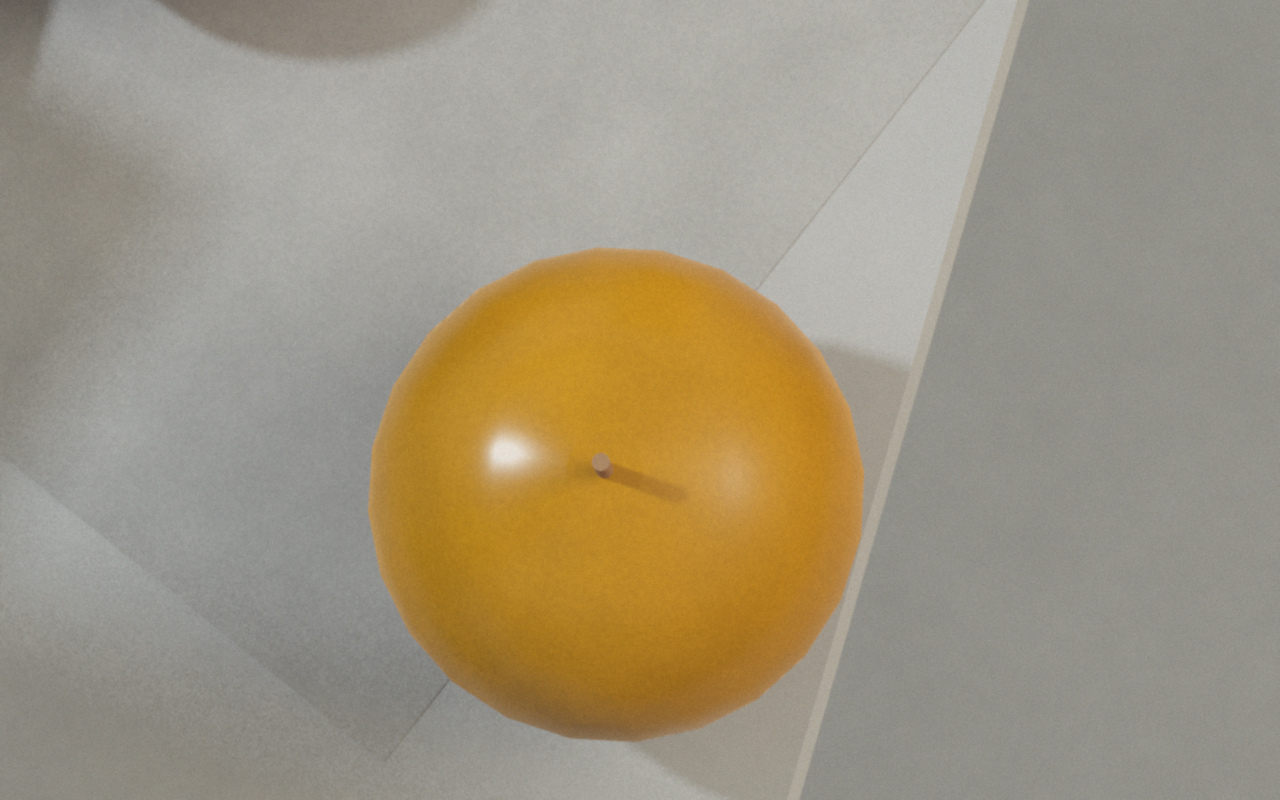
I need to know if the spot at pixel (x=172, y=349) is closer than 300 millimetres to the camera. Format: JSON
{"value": false}
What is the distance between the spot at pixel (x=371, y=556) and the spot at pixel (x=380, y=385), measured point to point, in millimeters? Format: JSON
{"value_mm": 29}
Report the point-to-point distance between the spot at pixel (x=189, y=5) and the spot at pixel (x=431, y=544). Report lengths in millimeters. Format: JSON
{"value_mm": 127}
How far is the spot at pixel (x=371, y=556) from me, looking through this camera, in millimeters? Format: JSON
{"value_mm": 465}
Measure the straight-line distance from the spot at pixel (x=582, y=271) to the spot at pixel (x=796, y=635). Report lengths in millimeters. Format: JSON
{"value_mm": 63}
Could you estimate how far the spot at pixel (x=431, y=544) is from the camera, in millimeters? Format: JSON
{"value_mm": 403}
